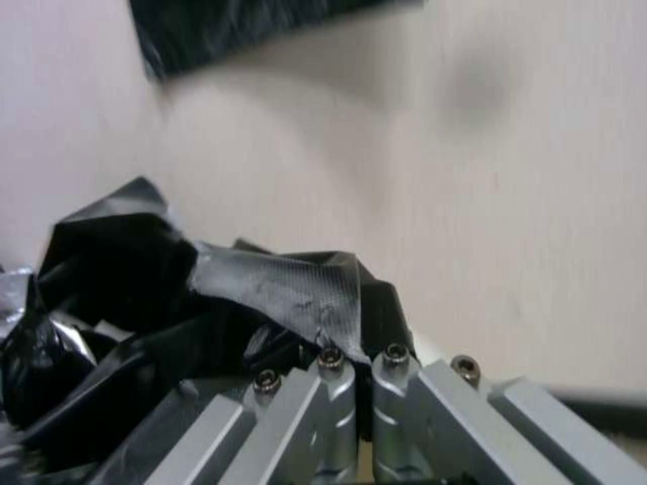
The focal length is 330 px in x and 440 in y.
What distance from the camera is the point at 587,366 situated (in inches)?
14.41

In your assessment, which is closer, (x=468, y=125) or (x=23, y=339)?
(x=468, y=125)

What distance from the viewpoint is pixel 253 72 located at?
1.090 ft

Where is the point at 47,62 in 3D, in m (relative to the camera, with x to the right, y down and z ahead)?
(-0.330, -0.163, 0.385)

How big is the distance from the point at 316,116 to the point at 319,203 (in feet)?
0.24

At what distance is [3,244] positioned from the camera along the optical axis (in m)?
0.55

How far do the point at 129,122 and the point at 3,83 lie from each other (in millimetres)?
181

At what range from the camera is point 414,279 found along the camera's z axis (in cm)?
38.1

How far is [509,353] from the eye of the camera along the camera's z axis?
0.39 meters

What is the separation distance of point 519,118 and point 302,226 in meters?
0.23

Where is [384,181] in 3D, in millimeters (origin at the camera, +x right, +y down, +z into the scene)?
(63, -50, 344)

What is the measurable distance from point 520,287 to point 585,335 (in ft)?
0.27

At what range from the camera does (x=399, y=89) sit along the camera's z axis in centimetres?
30.4

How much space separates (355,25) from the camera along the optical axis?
0.970 feet

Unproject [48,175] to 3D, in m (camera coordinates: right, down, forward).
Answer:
(-0.394, -0.074, 0.461)

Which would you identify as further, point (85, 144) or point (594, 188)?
point (85, 144)

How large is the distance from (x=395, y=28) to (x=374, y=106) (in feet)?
0.18

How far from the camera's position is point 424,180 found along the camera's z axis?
33.2 centimetres

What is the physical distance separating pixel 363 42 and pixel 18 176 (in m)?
0.52

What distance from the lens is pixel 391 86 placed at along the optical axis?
12.02 inches

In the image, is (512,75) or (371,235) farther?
(371,235)
